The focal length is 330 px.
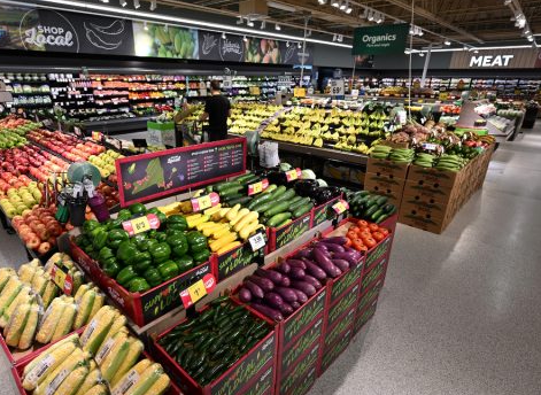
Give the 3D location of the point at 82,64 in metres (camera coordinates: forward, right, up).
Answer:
(10.91, -6.55, 4.60)

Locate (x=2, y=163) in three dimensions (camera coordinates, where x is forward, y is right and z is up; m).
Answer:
(4.24, -3.70, 0.47)

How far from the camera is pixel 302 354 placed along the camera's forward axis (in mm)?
2157

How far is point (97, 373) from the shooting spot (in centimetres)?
133

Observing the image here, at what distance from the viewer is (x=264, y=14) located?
10.3 m

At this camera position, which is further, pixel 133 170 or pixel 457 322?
pixel 457 322

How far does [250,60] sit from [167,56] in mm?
5120

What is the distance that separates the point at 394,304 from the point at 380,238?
0.97m

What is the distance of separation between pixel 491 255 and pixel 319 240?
3.06 meters

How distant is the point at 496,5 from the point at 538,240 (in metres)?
12.4

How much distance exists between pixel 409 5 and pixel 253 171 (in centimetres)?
996

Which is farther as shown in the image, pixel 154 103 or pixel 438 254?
pixel 154 103

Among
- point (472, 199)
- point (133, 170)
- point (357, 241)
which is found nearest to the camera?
point (133, 170)

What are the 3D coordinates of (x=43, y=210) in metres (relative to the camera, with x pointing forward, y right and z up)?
(2.80, -2.06, -0.12)

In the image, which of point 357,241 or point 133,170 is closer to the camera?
point 133,170

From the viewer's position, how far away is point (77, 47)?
10.5 metres

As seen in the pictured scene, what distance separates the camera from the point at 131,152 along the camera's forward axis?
4040mm

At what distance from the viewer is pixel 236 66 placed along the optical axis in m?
16.3

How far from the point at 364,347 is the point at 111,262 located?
2211 millimetres

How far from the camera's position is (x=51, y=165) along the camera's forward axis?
3.98 m

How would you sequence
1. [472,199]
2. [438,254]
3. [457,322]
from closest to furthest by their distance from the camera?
[457,322] < [438,254] < [472,199]

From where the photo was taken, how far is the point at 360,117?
7122mm

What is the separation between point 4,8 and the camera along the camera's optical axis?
8.80 meters
